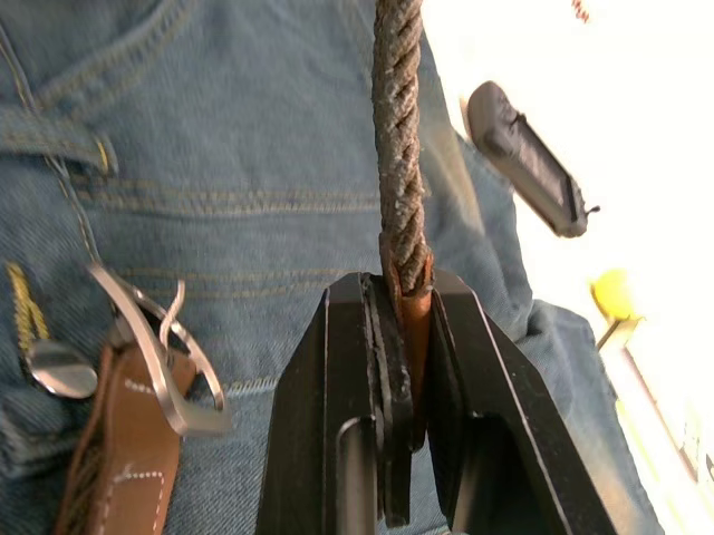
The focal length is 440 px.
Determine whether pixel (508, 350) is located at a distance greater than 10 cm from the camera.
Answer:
no
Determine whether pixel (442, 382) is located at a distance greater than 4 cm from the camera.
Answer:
yes
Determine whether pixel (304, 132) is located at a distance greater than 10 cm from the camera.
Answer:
yes
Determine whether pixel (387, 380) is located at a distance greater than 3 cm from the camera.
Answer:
yes
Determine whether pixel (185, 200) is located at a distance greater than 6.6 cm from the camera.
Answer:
yes
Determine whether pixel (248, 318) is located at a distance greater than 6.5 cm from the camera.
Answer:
yes
